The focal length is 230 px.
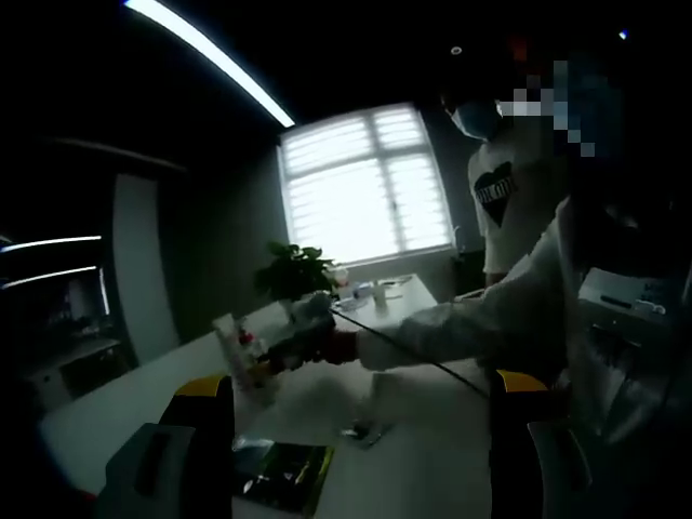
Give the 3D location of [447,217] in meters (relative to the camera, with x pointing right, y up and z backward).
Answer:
(0.943, 0.553, -2.164)

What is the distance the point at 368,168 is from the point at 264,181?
118.2cm

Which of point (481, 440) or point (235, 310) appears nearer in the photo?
point (481, 440)

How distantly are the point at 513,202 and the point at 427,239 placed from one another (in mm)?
1848

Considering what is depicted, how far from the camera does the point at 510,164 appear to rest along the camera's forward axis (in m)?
0.432

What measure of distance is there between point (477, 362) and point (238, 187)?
286.9 centimetres

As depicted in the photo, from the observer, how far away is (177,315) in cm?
244.8

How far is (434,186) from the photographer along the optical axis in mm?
2163

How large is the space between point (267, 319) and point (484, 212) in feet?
3.769

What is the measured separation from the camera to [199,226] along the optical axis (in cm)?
253.2

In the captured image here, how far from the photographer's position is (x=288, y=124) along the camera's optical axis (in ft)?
6.633

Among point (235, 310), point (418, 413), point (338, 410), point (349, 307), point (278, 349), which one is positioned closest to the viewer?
point (418, 413)

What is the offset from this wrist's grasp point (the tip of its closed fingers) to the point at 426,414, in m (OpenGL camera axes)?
(0.110, -0.163, -0.159)

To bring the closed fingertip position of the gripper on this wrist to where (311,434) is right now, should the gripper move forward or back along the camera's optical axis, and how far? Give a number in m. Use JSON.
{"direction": "forward", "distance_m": 0.160}

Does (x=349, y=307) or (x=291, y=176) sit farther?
(x=291, y=176)

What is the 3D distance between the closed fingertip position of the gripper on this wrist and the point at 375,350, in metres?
0.308

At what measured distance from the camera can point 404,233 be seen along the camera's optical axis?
2288 millimetres

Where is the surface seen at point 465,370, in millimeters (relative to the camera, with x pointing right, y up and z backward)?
(207, -184, -366)

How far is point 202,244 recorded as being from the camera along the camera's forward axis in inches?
100.22

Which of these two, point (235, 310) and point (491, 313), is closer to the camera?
point (491, 313)

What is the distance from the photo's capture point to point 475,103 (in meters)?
0.435

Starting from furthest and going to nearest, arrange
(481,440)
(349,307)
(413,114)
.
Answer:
(413,114)
(349,307)
(481,440)

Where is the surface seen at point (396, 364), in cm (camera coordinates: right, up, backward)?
(7.8, -17.4, -40.1)

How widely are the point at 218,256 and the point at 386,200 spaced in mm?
2118

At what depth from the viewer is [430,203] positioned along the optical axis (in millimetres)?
2195

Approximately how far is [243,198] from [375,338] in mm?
2595

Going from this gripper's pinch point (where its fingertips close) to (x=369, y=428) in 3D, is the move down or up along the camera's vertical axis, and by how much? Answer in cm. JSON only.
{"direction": "down", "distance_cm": 18.1}
